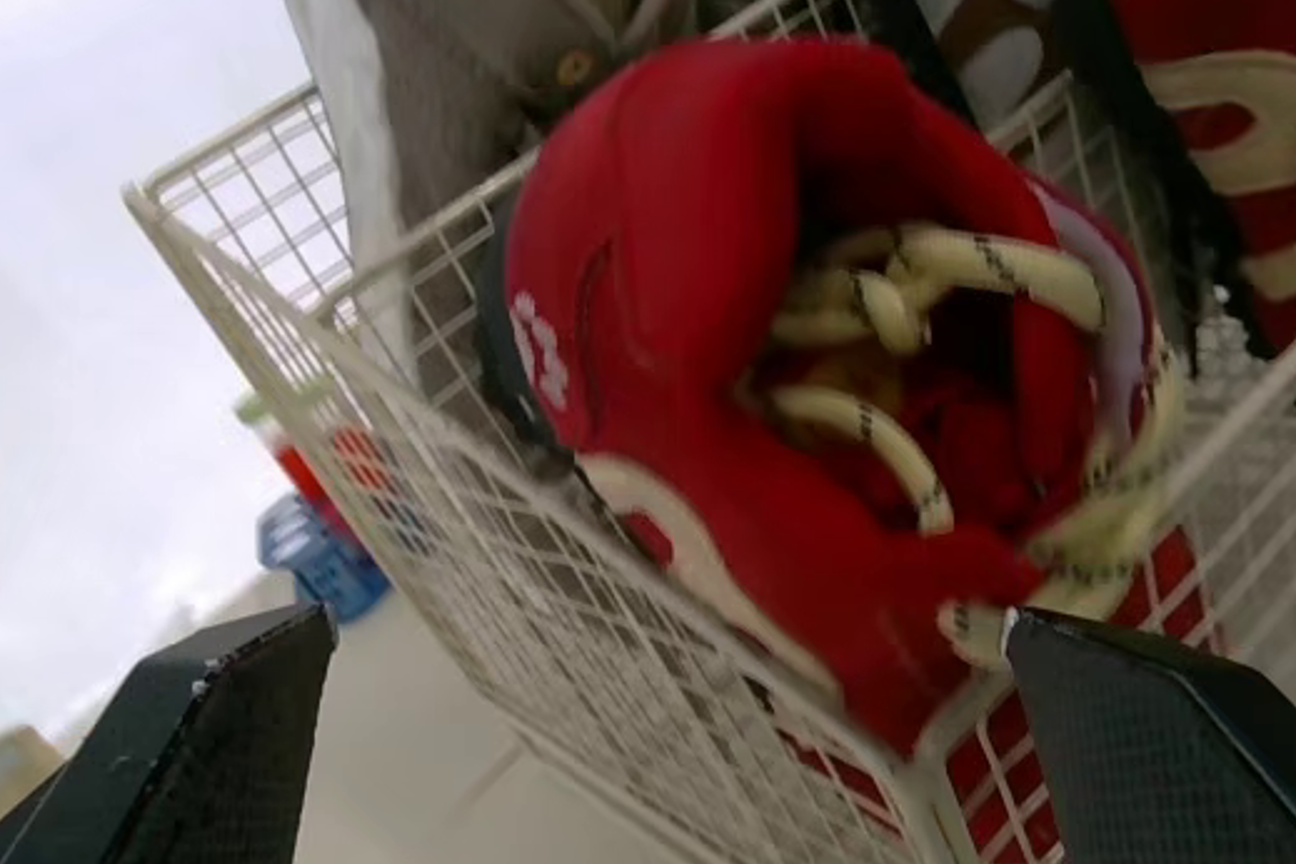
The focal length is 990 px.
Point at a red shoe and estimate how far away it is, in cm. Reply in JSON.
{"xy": [677, 196], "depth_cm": 11.9}
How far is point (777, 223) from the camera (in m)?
0.117
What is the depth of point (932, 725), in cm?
12.9
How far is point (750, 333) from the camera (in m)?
0.120
